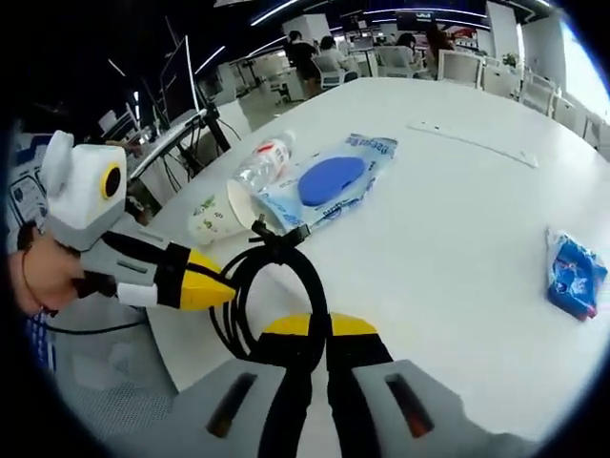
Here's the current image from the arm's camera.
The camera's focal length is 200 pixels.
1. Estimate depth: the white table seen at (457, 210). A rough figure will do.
Approximately 0.19 m.
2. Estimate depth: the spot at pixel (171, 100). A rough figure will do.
Approximately 0.46 m.
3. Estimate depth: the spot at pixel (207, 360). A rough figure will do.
Approximately 0.15 m.
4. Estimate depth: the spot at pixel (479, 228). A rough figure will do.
Approximately 0.17 m.
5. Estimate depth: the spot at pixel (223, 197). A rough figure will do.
Approximately 0.23 m.
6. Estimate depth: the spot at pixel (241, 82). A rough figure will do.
Approximately 3.82 m.
